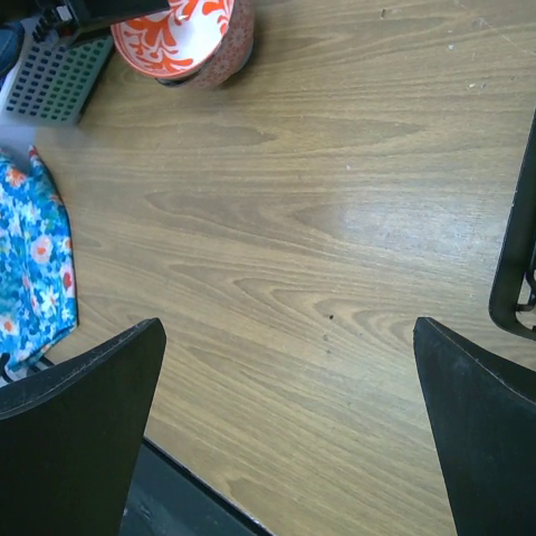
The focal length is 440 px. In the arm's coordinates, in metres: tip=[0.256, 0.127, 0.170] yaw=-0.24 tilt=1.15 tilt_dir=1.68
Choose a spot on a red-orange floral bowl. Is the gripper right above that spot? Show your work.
Red-orange floral bowl: pixel (173, 34)
Spot straight below the gripper: (450, 330)
Error right in the image ≈ -0.214 m
Error up in the image ≈ 0.272 m
Image right, in the arm's axes = (cos(yaw), sin(yaw)) = (cos(-0.24), sin(-0.24)) = (0.971, -0.238)
Image up, in the arm's axes = (-sin(yaw), cos(yaw)) = (0.238, 0.971)
Move = error right × image right + error up × image up = -0.214 × (0.971, -0.238) + 0.272 × (0.238, 0.971) = (-0.143, 0.315) m
Goal = tip + move = (0.256, 0.127) + (-0.143, 0.315) = (0.113, 0.442) m
Length of the move = √((-0.143)² + 0.315²) = 0.346 m
Lined up (within 0.02 m)? 0.346 ≥ 0.02, so no
